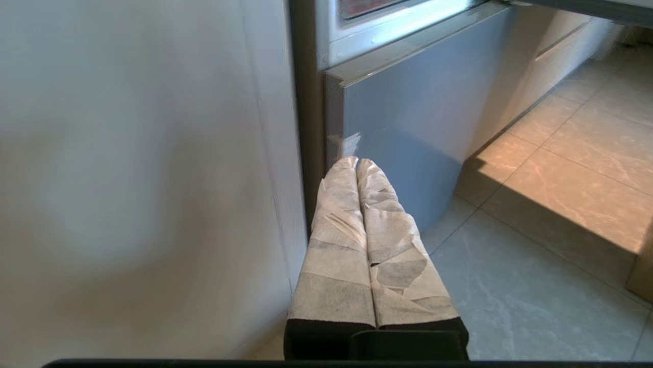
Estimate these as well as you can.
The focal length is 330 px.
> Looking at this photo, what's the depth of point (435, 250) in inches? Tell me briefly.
About 48 inches from the camera.
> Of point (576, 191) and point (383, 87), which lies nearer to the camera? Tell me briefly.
Should be point (383, 87).
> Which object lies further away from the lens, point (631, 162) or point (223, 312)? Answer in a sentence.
It's point (631, 162).
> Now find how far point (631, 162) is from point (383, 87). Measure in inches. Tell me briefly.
Approximately 65 inches.
